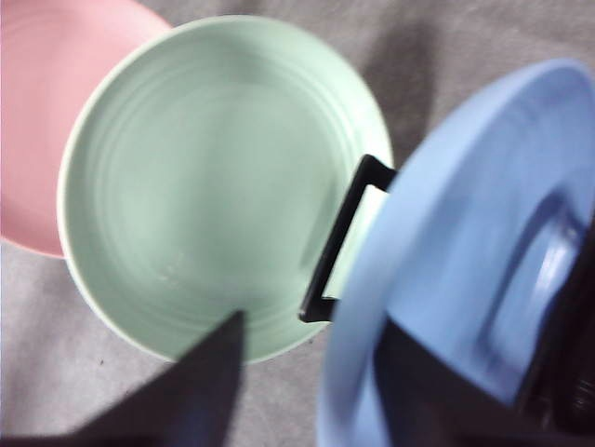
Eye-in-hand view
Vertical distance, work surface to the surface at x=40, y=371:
0.00 meters
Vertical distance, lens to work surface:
0.30 meters
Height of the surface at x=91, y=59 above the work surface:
0.10 meters
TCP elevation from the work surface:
0.18 meters
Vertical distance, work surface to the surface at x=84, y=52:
0.11 meters
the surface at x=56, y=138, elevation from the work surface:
0.10 meters
